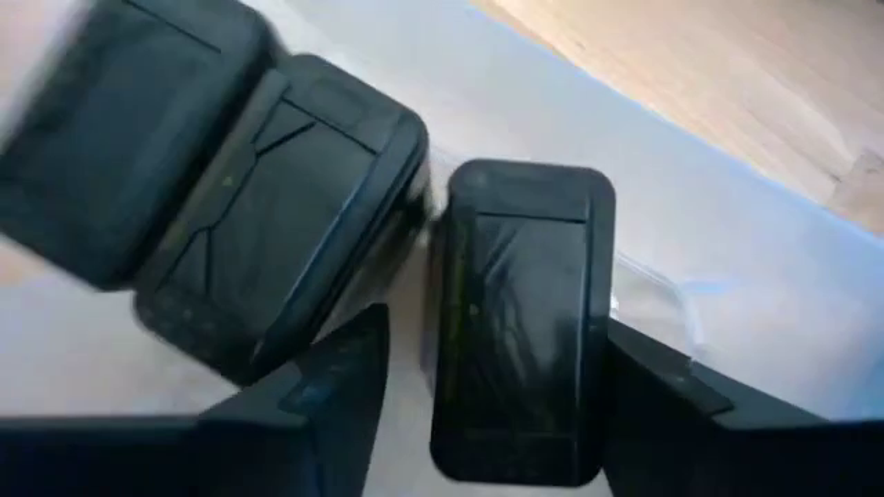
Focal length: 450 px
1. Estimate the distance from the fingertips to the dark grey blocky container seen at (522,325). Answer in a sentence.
The gap from the gripper tips to the dark grey blocky container seen at (522,325) is around 2.6 cm.
